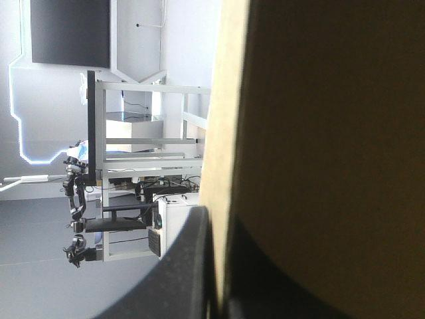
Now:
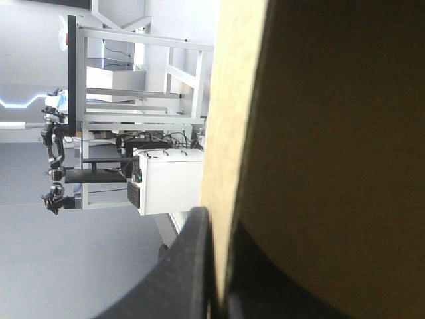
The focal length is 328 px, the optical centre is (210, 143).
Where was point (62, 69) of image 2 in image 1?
[84, 124]
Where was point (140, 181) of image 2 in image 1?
[160, 227]
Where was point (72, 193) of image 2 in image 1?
[93, 244]
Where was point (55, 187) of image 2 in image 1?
[77, 238]
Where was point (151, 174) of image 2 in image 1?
[170, 219]
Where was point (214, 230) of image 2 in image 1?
moved
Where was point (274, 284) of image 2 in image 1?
on the gripper
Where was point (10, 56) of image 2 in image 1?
[35, 116]
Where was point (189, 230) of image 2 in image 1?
on the gripper
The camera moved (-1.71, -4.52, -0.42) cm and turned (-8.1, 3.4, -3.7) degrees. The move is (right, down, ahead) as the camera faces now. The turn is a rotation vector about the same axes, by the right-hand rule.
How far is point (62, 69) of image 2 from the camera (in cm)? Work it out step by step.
Match in image 1: (84, 124)
Lens distortion: small
With the camera's turn undone = (84, 124) rotated by (8.1, -3.4, 3.7) degrees = (61, 66)
Parallax in y = 66 − 69 = -3 px, too small to triangulate
Depth ≈ 484.8 cm
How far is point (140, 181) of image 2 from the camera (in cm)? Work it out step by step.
Match in image 1: (160, 227)
Lens distortion: small
With the camera's turn undone = (160, 227) rotated by (8.1, -3.4, 3.7) degrees = (138, 176)
Parallax in y = 176 − 181 = -5 px, too small to triangulate
Depth ≈ 253.9 cm
